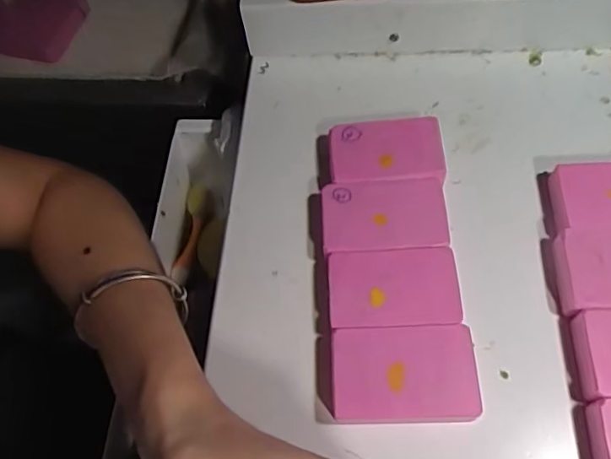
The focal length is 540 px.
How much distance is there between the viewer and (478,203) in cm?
32.7

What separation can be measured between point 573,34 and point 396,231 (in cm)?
19.7

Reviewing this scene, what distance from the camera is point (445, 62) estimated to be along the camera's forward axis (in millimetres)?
380

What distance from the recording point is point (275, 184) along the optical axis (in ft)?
1.138

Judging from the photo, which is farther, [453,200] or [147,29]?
[147,29]

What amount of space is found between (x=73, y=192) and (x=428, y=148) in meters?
0.209

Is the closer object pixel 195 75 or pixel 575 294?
pixel 575 294

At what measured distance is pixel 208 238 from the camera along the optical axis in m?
0.438

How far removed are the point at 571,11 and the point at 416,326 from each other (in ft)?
0.777

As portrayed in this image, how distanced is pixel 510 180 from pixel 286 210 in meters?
0.139

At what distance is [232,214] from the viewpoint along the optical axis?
0.345 metres

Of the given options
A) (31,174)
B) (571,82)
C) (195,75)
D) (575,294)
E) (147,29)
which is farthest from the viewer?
(147,29)

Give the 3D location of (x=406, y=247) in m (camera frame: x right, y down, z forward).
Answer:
(0.055, 0.010, 0.294)

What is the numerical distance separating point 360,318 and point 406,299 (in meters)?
0.026

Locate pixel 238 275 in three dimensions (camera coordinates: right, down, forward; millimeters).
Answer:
(-40, 27, 318)

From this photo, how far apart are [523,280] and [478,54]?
17.1cm

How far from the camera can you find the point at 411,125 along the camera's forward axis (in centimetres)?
33.0

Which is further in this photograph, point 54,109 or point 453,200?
point 54,109

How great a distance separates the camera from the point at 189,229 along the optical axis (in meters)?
0.448

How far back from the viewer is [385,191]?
12.34 inches

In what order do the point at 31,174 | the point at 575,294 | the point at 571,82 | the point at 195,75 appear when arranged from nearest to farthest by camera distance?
the point at 575,294
the point at 31,174
the point at 571,82
the point at 195,75

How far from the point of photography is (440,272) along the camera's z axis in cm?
28.6

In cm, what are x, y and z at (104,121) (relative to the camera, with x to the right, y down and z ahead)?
(-18.7, -10.1, 49.9)
